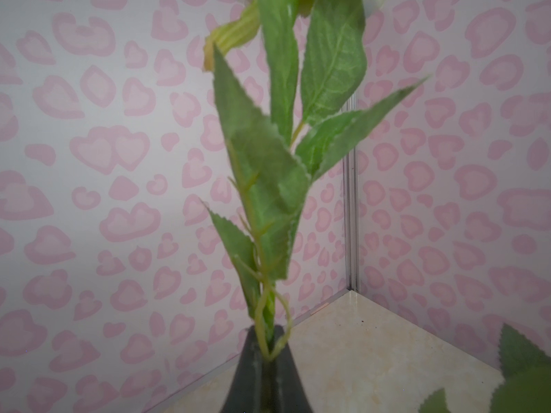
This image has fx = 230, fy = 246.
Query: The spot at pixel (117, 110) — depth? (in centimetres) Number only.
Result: 40.0
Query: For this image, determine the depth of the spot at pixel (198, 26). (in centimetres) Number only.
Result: 45.6
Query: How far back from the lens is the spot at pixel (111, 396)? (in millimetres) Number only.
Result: 443
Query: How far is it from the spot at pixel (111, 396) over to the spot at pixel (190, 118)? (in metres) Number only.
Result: 0.543
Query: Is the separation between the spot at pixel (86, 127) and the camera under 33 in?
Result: Yes.
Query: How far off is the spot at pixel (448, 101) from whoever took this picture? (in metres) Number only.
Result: 0.504
